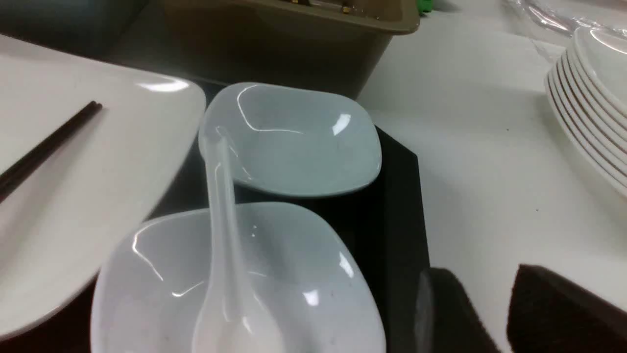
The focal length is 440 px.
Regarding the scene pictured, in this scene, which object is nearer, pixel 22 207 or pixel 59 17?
pixel 22 207

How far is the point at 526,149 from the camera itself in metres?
0.411

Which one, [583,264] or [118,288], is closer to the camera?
[118,288]

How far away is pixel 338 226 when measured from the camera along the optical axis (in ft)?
0.980

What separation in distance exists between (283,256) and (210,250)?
0.043 m

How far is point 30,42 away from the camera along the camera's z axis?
1.209ft

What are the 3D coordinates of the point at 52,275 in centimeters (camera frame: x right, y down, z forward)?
(-14.0, 4.7, 23.2)

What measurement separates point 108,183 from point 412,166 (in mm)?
203

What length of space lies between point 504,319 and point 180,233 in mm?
198

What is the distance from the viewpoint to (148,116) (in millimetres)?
339

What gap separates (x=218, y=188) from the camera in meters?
0.268

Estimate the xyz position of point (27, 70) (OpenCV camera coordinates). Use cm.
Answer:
(-23.7, -9.2, 35.8)

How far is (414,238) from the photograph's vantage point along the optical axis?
26.9 centimetres

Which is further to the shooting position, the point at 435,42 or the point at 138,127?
the point at 435,42

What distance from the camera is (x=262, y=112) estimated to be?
355 mm

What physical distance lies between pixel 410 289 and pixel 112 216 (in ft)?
0.587

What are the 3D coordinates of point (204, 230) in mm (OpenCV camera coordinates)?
(-69, 27, 261)

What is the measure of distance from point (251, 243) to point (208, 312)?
5.1 cm

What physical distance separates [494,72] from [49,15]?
449 millimetres

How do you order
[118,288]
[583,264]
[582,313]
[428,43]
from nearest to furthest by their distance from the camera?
[582,313], [118,288], [583,264], [428,43]

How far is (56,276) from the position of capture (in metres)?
0.231

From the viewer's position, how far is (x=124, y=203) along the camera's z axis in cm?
27.5

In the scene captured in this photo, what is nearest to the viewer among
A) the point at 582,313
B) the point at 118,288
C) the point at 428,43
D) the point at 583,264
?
the point at 582,313
